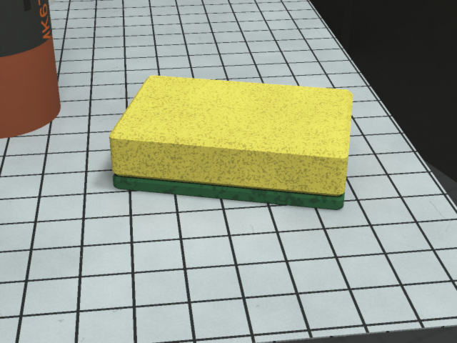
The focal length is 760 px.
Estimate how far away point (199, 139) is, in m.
0.302
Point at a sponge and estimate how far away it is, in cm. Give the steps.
Position in the image: (235, 141)
Edges: (112, 130), (349, 150)
Span in the image = √((349 - 112)² + (150 - 130)²) = 238 px
Actual span ≈ 9.5 cm
Distance from the camera = focal length × actual span / span in the image = 760 × 9.5 / 238 = 30.3 cm
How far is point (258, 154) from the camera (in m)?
0.299
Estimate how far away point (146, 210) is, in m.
0.306
